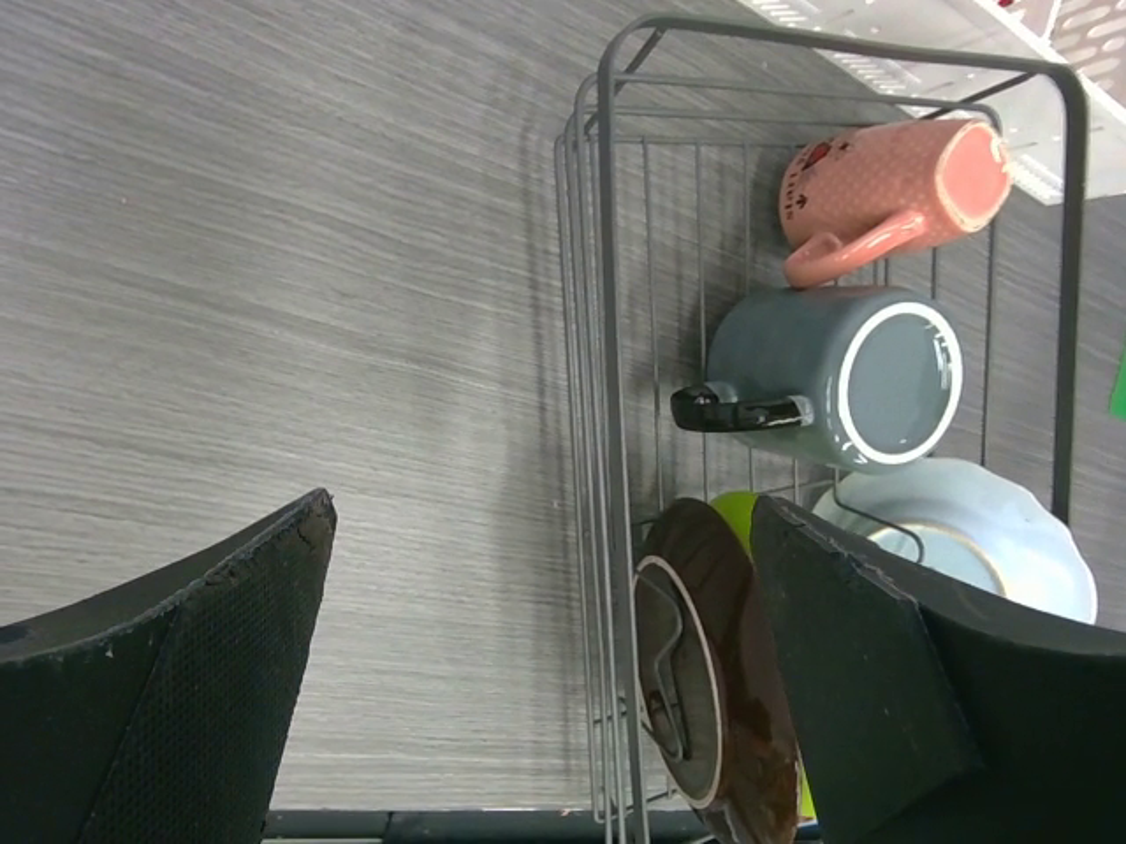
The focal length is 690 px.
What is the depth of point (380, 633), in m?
0.34
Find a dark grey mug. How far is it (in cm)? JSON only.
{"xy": [834, 377], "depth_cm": 28.6}
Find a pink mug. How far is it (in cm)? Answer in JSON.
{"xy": [873, 192], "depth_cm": 31.2}
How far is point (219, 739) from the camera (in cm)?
9.7
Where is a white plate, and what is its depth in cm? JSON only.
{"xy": [987, 535], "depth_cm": 35.2}
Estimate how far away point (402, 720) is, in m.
0.35
